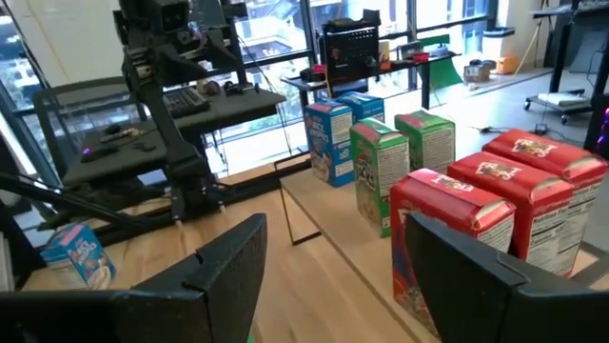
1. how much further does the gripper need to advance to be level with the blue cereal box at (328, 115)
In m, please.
0.345 metres.
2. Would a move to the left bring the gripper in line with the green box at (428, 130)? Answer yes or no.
No.
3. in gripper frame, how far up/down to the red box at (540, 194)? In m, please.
Down by 0.029 metres.
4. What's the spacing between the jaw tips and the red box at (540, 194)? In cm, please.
16.7 centimetres.
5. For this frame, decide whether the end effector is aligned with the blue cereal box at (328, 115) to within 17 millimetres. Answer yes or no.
No.
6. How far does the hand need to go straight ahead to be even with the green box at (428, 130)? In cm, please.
23.4 centimetres.
